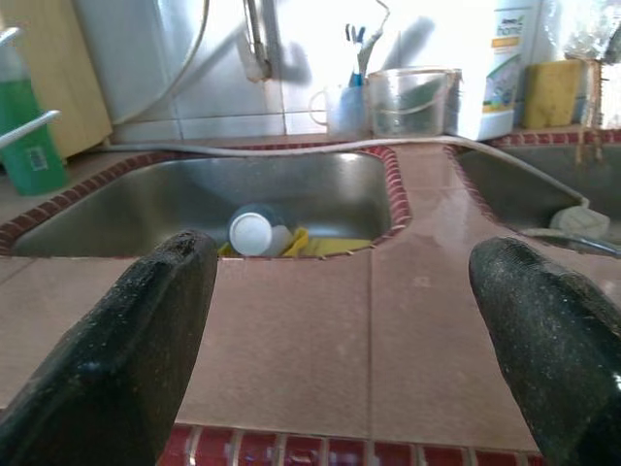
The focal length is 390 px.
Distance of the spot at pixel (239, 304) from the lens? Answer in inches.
9.8
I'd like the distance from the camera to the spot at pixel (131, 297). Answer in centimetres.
6.7
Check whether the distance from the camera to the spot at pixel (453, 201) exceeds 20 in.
no
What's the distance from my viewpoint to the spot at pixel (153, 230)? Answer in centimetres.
61.6
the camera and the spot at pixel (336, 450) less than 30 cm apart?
yes
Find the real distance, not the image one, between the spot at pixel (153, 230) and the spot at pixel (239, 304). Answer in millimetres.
420
